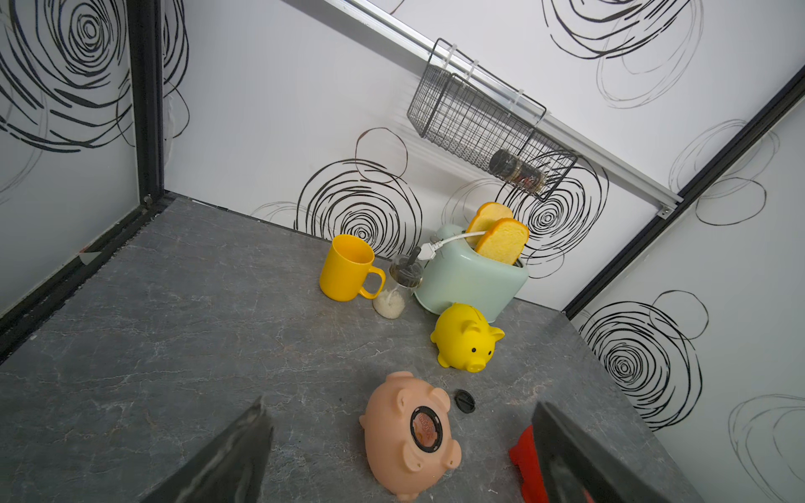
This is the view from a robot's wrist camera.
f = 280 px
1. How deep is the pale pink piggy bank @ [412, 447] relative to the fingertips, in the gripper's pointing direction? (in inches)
About 4.6 in
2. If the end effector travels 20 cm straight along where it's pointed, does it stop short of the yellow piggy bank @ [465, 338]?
Yes
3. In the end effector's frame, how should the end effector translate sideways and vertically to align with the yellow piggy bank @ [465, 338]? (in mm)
113 mm to the right; 253 mm down
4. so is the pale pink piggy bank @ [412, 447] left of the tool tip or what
No
